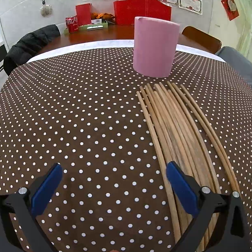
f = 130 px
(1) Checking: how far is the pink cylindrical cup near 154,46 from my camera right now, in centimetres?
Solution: 16.7 cm
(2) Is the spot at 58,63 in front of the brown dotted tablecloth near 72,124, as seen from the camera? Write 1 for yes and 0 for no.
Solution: 0
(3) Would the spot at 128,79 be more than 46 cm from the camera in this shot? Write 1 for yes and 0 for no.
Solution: 0
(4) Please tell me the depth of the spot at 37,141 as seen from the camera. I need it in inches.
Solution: 4.9 in
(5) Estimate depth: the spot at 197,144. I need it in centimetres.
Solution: 13.2 cm
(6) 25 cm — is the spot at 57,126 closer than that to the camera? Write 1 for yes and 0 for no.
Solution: 1
